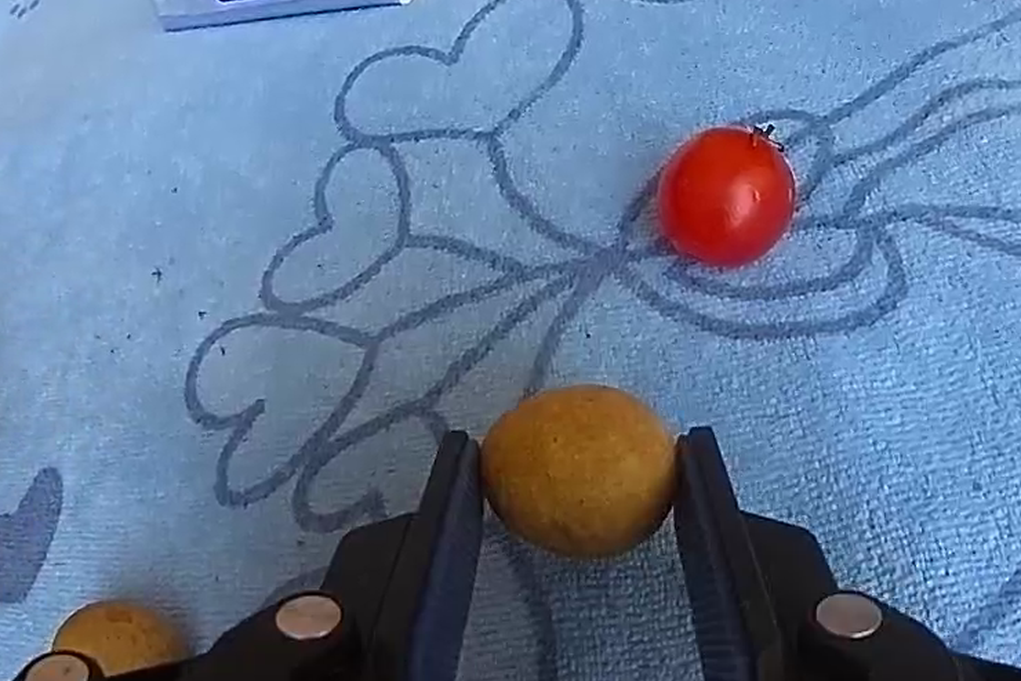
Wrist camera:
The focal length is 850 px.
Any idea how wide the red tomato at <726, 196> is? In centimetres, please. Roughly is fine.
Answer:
Approx. 3 centimeters.
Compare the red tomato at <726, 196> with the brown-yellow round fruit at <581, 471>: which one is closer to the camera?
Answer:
The brown-yellow round fruit.
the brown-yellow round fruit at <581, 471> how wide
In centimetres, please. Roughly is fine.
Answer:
Approx. 3 centimeters.
